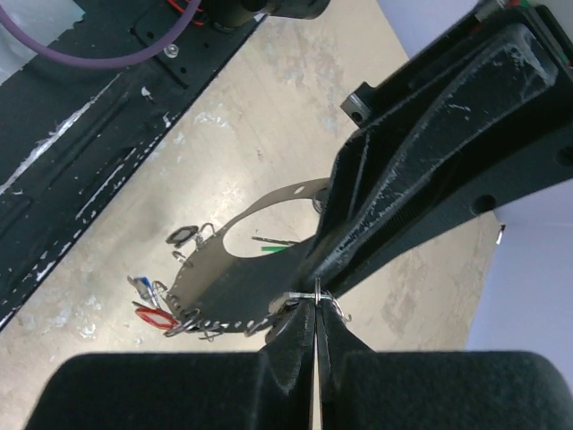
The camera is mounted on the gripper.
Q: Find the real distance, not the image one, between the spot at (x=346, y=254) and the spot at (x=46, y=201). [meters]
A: Estimated: 0.277 meters.
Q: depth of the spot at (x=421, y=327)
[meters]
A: The camera is 0.668 meters from the spot at (x=421, y=327).
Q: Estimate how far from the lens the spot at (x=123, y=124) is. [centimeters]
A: Its depth is about 36.4 centimeters.
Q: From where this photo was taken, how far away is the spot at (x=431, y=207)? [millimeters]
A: It's roughly 148 millimeters from the lens.
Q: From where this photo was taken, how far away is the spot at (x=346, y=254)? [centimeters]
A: The depth is 15.6 centimeters.
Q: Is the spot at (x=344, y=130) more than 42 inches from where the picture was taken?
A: no
